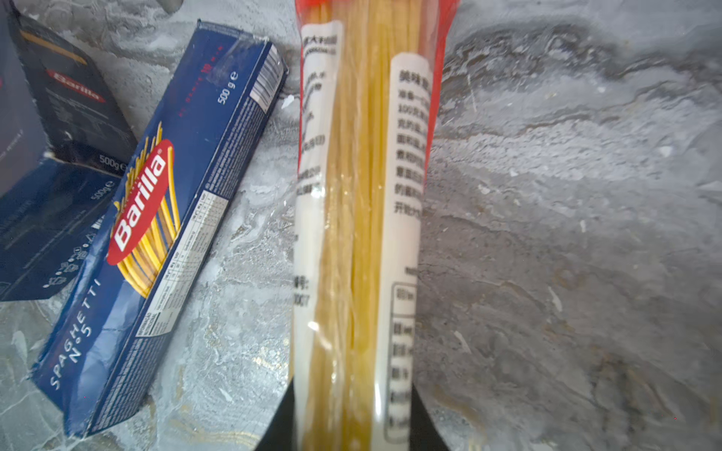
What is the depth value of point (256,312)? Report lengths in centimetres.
17.6
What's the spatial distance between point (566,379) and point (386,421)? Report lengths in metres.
0.140
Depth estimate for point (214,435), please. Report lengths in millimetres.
168
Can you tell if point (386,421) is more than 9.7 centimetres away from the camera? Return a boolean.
false
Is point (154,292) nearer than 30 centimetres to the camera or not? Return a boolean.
true
